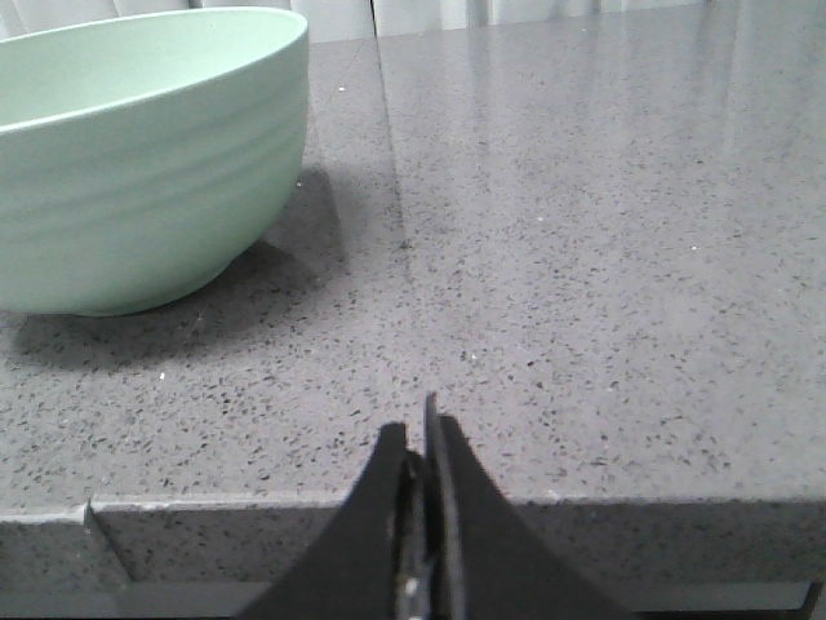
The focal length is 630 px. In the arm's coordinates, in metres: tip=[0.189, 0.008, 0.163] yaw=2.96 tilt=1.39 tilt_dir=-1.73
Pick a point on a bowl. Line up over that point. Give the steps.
Bowl: pixel (141, 155)
Going straight down, the gripper lands: below the picture
Error right in the picture ~ -0.082 m
Error up in the picture ~ 0.108 m
Picture right, in the arm's axes = (cos(yaw), sin(yaw)) = (cos(2.96), sin(2.96)) = (-0.984, 0.181)
Picture up, in the arm's axes = (-sin(yaw), cos(yaw)) = (-0.181, -0.984)
Move = error right * picture right + error up * picture up = -0.082 * (-0.984, 0.181) + 0.108 * (-0.181, -0.984) = (0.061, -0.121) m
Target = tip + move = (0.189, 0.008) + (0.061, -0.121) = (0.250, -0.113) m
Distance to move = sqrt(0.061**2 + (-0.121)**2) = 0.136 m
Already lined up (within 0.02 m)? 0.136 >= 0.02, so no
